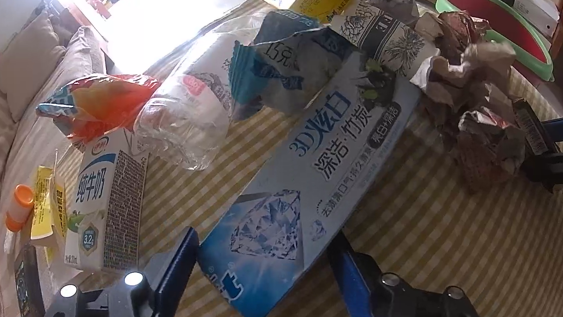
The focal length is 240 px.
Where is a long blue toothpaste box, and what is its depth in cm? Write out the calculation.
Location: (313, 182)
Edge pixels: (271, 156), (348, 217)
Span in pixels = √((348 − 271)² + (217 − 156)²) = 98 px
True span ≈ 4.4 cm
Depth = focal length × true span / span in pixels = 240 × 4.4 / 98 = 10.8 cm
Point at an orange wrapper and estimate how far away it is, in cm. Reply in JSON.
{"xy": [98, 103], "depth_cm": 16.3}
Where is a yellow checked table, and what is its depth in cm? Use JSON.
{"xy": [438, 260], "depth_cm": 10.3}
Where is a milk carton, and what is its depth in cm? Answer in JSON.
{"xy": [106, 205], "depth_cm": 13.6}
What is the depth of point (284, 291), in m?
0.090
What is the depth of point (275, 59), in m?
0.093
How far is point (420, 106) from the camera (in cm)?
14.5
